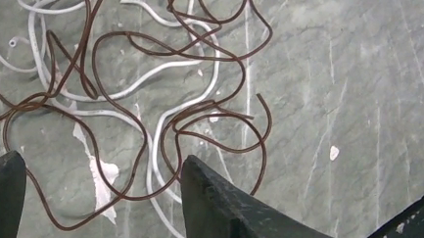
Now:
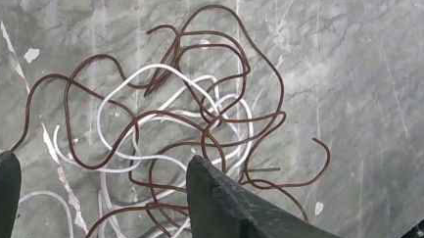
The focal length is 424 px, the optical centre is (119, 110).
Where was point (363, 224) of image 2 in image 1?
[382, 177]
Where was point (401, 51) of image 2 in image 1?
out of view
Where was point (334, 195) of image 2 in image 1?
[350, 141]
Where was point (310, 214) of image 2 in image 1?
[325, 159]
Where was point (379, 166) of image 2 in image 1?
[397, 117]
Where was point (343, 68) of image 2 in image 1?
[356, 8]
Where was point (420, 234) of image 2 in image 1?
out of view
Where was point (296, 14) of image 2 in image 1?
out of view
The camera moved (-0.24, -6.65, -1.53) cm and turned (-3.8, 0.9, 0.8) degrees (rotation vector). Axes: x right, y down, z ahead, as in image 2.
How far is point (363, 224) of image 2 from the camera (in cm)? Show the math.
Same point in image 1: (382, 177)
Lens distortion: small
With the camera's turn undone = (382, 177) rotated by (3.8, -0.9, -0.8) degrees = (372, 144)
Shift in y = 144 - 224 = -80 px
Pixels from centre = 144 - 110 = 34 px
Depth = (focal length * move down - pixels from centre * move ahead) / shift = (424 * (-6.65) - 34 * (-1.53)) / (-80) = (-2819.6 - (-52.02)) / (-80) = -2767.58 / (-80) = 34.6 cm
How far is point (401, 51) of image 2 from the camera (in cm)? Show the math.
Same point in image 1: out of view, so can't triangulate
Depth: about 35.4 cm
